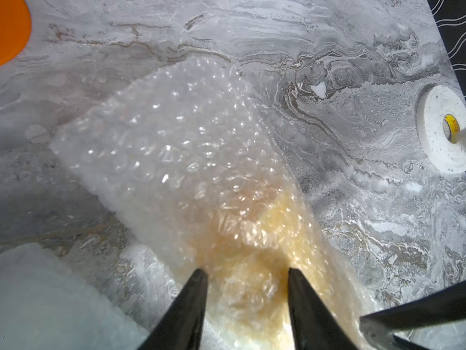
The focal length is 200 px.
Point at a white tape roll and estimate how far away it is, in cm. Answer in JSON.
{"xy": [440, 105], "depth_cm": 29.3}
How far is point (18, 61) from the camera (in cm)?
13.3
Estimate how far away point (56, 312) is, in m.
0.126
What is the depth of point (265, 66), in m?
0.201
